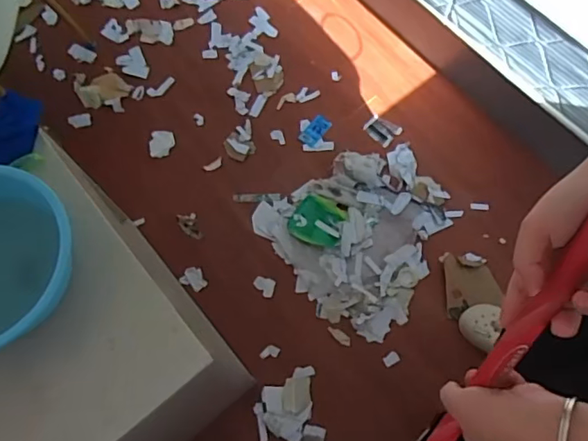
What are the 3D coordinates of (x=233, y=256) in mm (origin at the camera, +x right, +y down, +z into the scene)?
(-152, 92, 1334)

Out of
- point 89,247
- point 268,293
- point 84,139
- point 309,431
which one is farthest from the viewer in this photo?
point 84,139

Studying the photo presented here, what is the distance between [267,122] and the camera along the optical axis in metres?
1.470

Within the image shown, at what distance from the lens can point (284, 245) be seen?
133.1cm

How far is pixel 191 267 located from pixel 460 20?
0.885m

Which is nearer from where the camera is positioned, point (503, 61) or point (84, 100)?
point (503, 61)

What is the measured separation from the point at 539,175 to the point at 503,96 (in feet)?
0.789

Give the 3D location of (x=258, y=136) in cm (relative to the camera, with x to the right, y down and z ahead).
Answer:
(-9.8, -23.0, 145.6)

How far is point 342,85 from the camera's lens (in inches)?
59.06

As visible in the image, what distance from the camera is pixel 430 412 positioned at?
117.7 centimetres

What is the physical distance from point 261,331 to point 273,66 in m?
0.765

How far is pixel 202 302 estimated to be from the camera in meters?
1.288

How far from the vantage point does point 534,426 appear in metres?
0.408

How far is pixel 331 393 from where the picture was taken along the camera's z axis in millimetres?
1209

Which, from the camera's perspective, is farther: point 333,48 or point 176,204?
point 333,48

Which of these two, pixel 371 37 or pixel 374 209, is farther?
pixel 371 37

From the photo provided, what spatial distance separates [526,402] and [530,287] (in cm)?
11.2

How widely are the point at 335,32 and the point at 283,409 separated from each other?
106.9 cm

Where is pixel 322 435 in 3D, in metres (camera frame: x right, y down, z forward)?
(0.065, 0.479, 1.171)

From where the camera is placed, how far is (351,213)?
133.0 centimetres

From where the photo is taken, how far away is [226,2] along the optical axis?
64.34 inches

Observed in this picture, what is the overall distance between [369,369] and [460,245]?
0.381 metres

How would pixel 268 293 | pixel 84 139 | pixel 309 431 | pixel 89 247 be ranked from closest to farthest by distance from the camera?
pixel 89 247 → pixel 309 431 → pixel 268 293 → pixel 84 139
